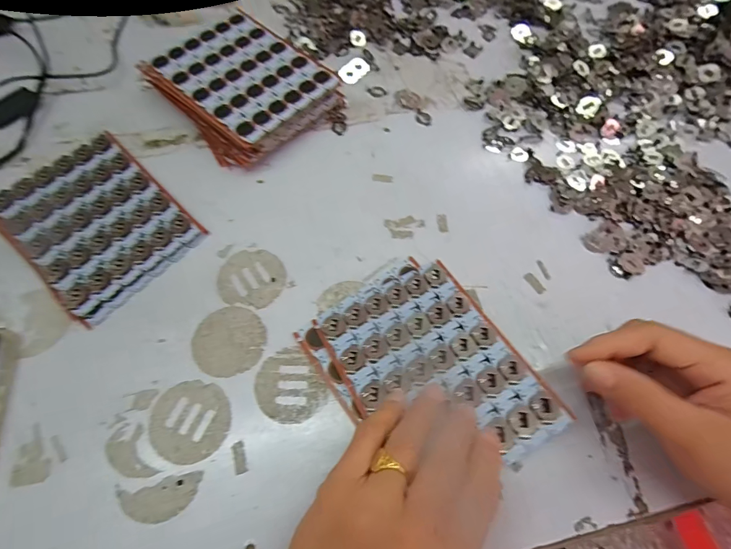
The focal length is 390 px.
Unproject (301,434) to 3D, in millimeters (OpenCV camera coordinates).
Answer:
(-44, 110, 264)

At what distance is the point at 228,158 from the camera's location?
14.36 inches

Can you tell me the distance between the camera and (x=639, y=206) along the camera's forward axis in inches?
13.93

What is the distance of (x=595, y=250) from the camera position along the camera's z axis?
339mm

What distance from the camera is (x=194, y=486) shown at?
0.25m

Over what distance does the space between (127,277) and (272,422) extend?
0.532 ft

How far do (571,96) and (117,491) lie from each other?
0.52 meters

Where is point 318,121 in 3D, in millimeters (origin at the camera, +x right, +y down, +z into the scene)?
(-46, -150, 387)

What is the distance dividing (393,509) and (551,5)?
1.874 feet

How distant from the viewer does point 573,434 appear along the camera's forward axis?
27.2 cm

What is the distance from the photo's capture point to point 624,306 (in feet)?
1.05

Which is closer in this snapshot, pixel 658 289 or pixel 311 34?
pixel 658 289

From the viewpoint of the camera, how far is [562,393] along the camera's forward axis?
282 mm

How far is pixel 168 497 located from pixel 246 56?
375 mm

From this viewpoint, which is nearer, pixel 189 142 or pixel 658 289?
pixel 658 289

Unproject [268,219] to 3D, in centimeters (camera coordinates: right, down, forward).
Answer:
(-8.6, -4.9, 34.5)

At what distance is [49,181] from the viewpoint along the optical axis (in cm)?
33.7

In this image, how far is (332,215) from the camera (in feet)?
1.14

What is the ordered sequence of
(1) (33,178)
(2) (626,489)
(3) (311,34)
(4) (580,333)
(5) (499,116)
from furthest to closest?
(3) (311,34)
(5) (499,116)
(1) (33,178)
(4) (580,333)
(2) (626,489)

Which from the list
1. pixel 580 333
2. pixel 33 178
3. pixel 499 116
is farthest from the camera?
pixel 499 116

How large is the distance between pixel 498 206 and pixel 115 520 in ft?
1.21

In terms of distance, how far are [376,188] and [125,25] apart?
1.202 ft

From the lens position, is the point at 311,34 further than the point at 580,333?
Yes
